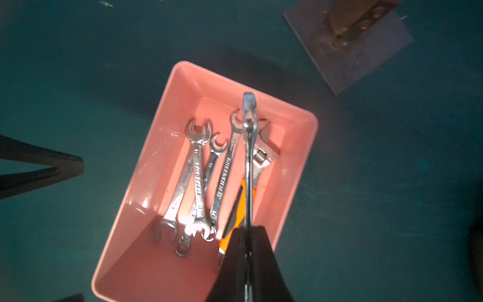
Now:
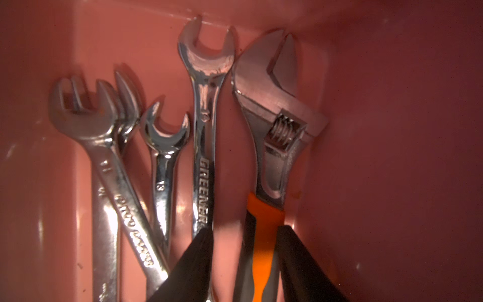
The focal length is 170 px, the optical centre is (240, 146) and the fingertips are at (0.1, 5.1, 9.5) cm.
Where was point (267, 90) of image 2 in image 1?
[257, 140]
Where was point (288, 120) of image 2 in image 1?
[263, 152]
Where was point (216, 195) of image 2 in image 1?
[229, 175]
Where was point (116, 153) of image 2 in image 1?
[200, 148]
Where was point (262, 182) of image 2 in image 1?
[248, 173]
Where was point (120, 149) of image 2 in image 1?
[201, 147]
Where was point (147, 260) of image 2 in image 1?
[197, 192]
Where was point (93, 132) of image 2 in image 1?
[196, 139]
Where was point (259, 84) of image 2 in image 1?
[254, 136]
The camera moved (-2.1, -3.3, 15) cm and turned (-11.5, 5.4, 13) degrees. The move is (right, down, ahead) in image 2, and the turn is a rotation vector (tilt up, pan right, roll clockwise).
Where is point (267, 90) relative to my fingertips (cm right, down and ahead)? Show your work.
In image 1: (257, 140)
Lens distortion: small, but non-square pixels can throw off triangulation
Depth by eye: about 9.1 cm
Right of the camera: about 1.4 cm
Down from the camera: about -2.8 cm
From the fingertips = (right, down, depth) - fingertips = (1.4, -2.8, 9.1) - (0.1, 5.1, 9.5) = (1.3, -7.9, -0.4) cm
Between the fingers? no
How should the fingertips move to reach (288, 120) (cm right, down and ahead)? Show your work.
In image 1: (263, 152)
Lens distortion: small
Without the rotation = (263, 152) rotated by (11.5, -5.4, -13) degrees = (244, 114)
Parallax in x = 244 - 288 = -44 px
Pixels from centre = 244 - 240 = 4 px
Depth = (focal length * move right - pixels from centre * move ahead) / parallax = (170 * (-2.1) - 4 * 15) / (-44) = (-357 - 60) / (-44) = -417 / (-44) = 9.5 cm
Right of the camera: about 2.7 cm
Down from the camera: about -1.3 cm
From the fingertips = (right, down, depth) - fingertips = (2.7, -1.3, 9.5) - (0.1, 5.1, 9.5) = (2.6, -6.4, 0.0) cm
Between the fingers? no
